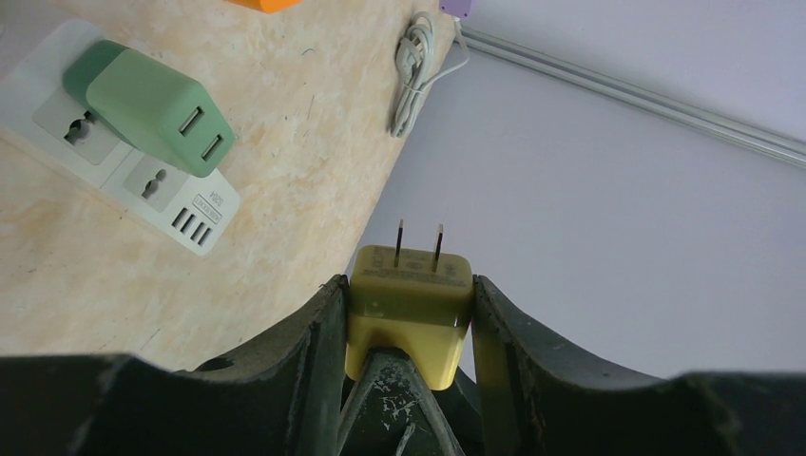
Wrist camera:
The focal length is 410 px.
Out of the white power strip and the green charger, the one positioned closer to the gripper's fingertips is the green charger.
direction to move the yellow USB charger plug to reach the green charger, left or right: left
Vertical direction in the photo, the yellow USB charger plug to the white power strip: up.
